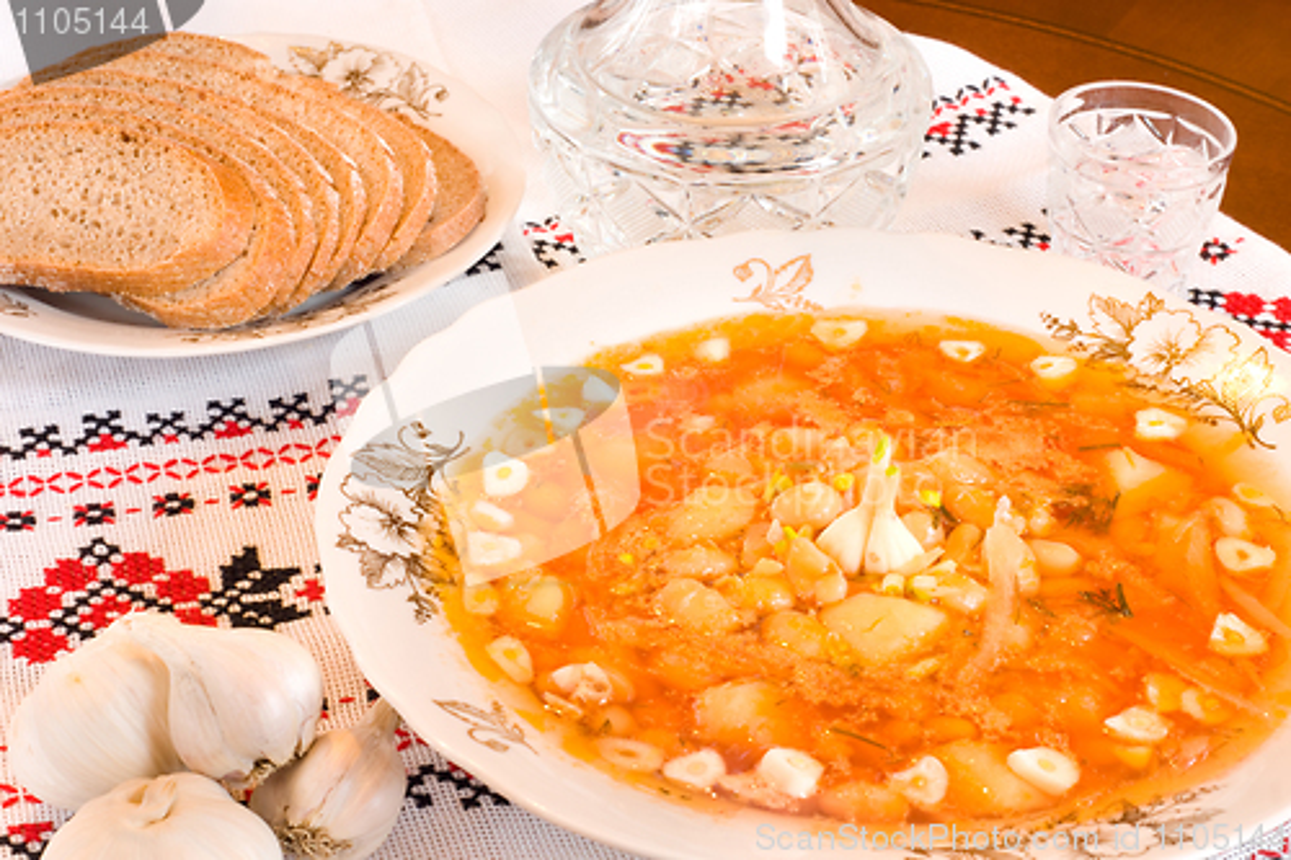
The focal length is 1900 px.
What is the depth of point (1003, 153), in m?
0.56
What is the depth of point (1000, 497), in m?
0.41
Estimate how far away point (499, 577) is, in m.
0.40
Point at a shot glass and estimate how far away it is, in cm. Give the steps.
Position in the image: (1137, 176)
Endpoints: (1116, 81), (1163, 287)
Size in pixels = √((1163 - 1116)² + (287 - 81)²) = 211 px
True size ≈ 5.5 cm
Depth = focal length × true size / size in pixels = 1900 × 5.5 / 211 = 49.5 cm
